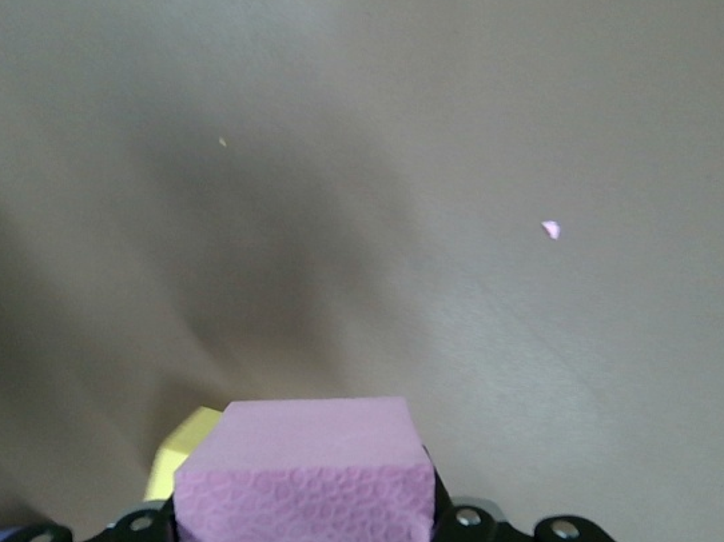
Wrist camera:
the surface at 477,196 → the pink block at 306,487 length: 20.7 centimeters.
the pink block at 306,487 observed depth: 11.3 centimeters.
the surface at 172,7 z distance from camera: 28.1 centimeters.
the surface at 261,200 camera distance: 28.8 centimeters.
